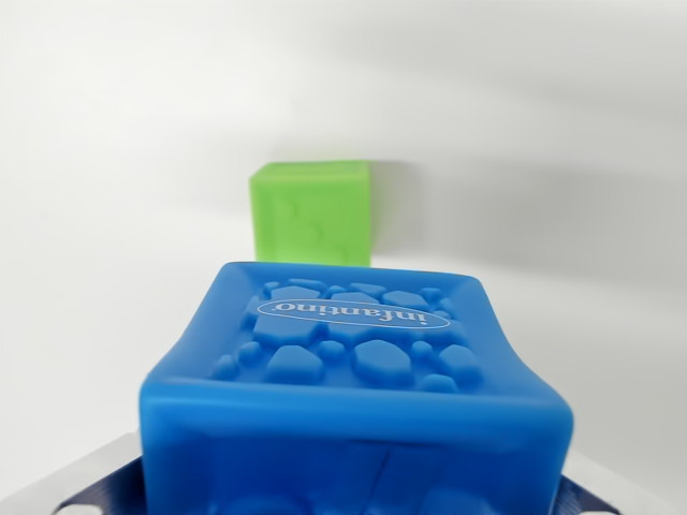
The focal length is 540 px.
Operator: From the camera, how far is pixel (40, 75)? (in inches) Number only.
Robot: 11.1
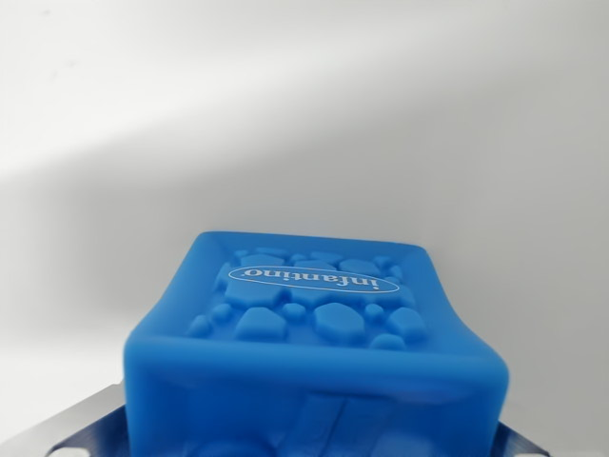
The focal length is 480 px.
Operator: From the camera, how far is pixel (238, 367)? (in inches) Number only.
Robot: 2.7
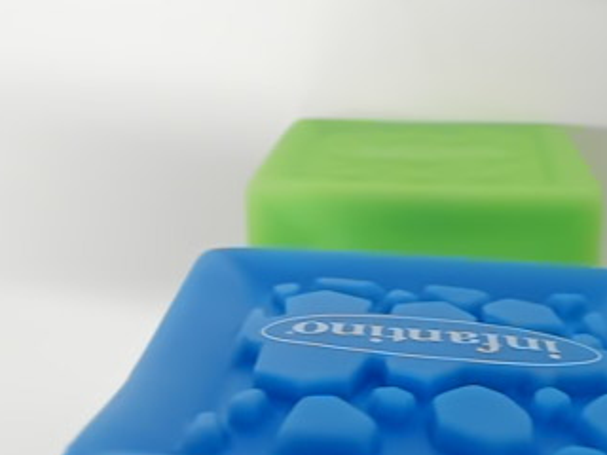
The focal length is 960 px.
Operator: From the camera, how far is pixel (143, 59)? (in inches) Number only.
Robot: 7.7
